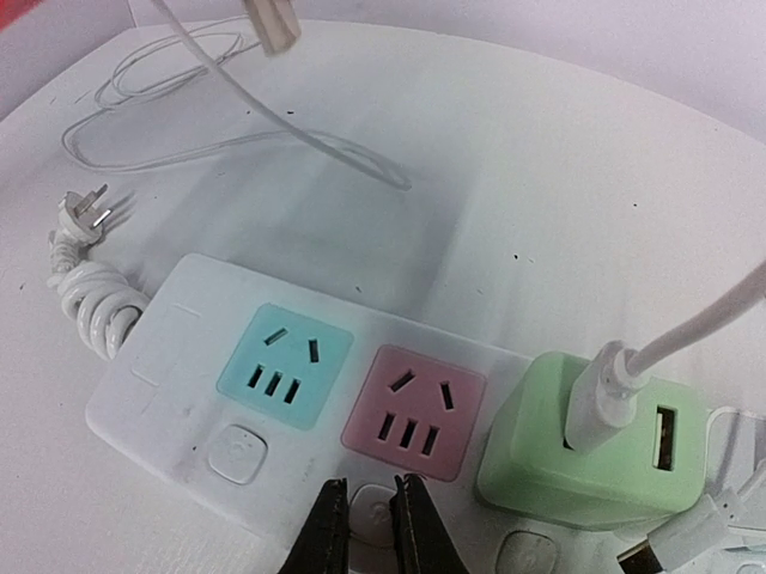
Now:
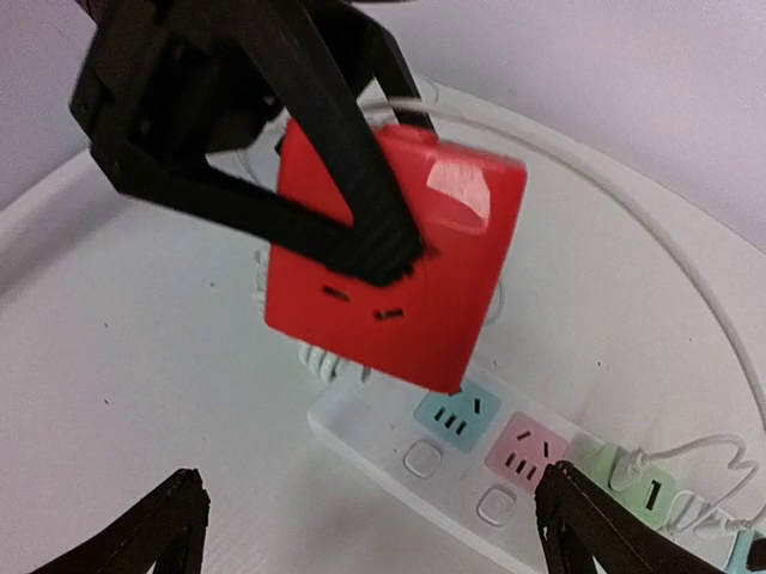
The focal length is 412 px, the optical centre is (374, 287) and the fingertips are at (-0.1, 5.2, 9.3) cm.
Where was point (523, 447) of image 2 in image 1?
[405, 401]
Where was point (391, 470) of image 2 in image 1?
[194, 480]
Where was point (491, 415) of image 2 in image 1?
[339, 361]
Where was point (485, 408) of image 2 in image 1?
[327, 351]
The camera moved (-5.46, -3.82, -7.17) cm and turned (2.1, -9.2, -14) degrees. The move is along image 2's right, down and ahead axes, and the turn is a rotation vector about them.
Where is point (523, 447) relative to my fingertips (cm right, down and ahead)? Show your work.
Same point in image 1: (405, 401)
Lens distortion: too large to triangulate
Depth by eye ≈ 18.1 cm
Right of the camera ≈ 7.2 cm
Down from the camera ≈ 7.8 cm
Offset = (right, down, depth) - fingertips = (7.2, 7.8, 18.1) - (-0.1, 5.2, 9.3) = (7.3, 2.6, 8.8) cm
Between the fingers? no
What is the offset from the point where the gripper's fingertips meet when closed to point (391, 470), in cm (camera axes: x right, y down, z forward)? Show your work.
Same point in image 1: (194, 480)
Lens distortion: too large to triangulate
Depth by eye ≈ 17.7 cm
Right of the camera ≈ 0.8 cm
Down from the camera ≈ 8.4 cm
Offset = (right, down, depth) - fingertips = (0.8, 8.4, 17.7) - (-0.1, 5.2, 9.3) = (0.9, 3.2, 8.4) cm
Between the fingers? no
